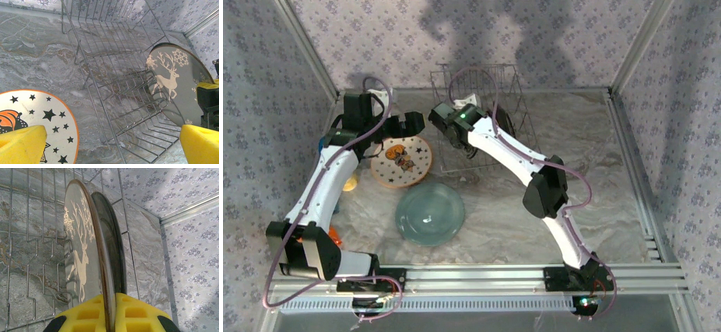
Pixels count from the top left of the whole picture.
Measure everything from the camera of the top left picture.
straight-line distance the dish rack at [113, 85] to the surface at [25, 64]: 24.0 cm
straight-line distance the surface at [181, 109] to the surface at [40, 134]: 32.9 cm
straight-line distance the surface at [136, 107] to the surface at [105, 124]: 12.1 cm
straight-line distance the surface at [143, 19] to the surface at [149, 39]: 9.6 cm
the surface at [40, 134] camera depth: 8.8 cm
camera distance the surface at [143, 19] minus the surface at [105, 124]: 23.8 cm
